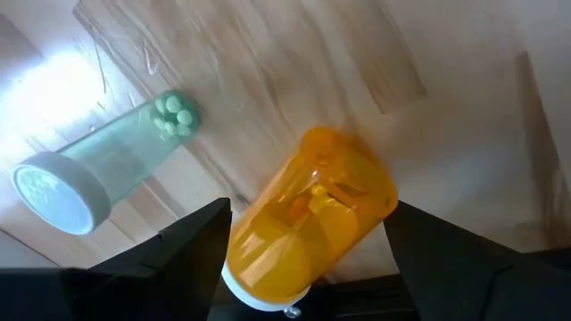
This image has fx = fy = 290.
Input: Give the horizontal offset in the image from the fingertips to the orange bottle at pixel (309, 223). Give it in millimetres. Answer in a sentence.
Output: The lateral offset of the orange bottle at pixel (309, 223) from the gripper fingertips is 2 mm to the left.
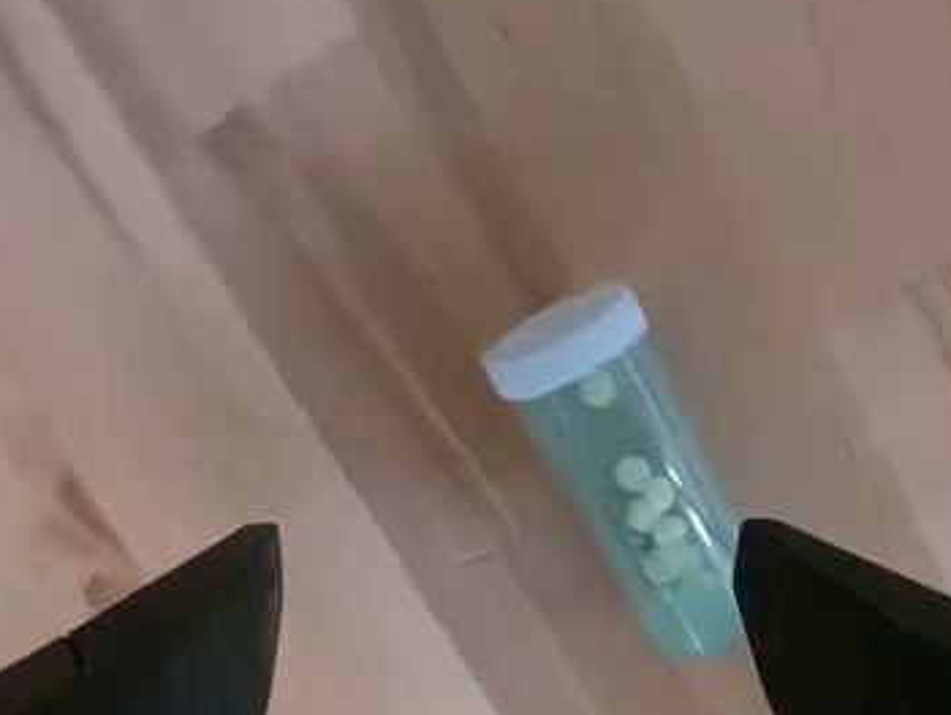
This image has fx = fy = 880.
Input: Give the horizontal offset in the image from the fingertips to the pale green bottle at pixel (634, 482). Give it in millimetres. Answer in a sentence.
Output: The lateral offset of the pale green bottle at pixel (634, 482) from the gripper fingertips is 25 mm to the right.
